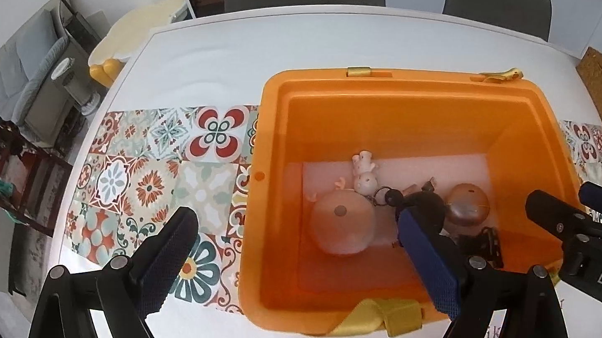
A list sorted from nearest to farthest from the camera puts the pink round toy located at (343, 216) before the patterned tile runner located at (151, 162). Is that order correct or wrong?
(A) correct (B) wrong
A
If objects are stored in an array ordered by image column, with index 0 at the left, which gets the last index: the patterned tile runner located at (151, 162) or the pink round toy located at (343, 216)?
(A) the patterned tile runner (B) the pink round toy
B
When painting this scene from back to front, would the patterned tile runner located at (151, 162) be painted after the pink round toy located at (343, 216)?
(A) yes (B) no
B
If I want to set a napkin beside the pink round toy located at (343, 216) on the side facing the patterned tile runner located at (151, 162), which side of the pink round toy located at (343, 216) is that in the image, right or left?
(A) right (B) left
B
Reading the photo row by row from the bottom, which of the patterned tile runner located at (151, 162) or the pink round toy located at (343, 216) would you reach first?
(A) the patterned tile runner (B) the pink round toy
B
